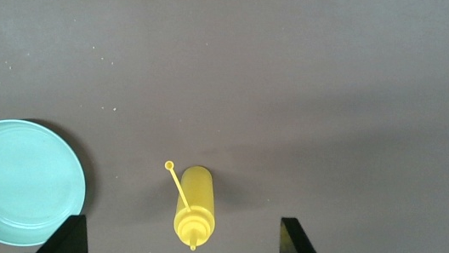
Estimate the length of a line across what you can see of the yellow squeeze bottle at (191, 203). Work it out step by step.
Real size ≈ 4.7 cm
Edges: (177, 206), (214, 200)
Size in pixels = √((214 − 177)² + (206 − 200)²) = 37 px
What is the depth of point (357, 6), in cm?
47.5
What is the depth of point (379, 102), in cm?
49.7
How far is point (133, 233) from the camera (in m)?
0.528
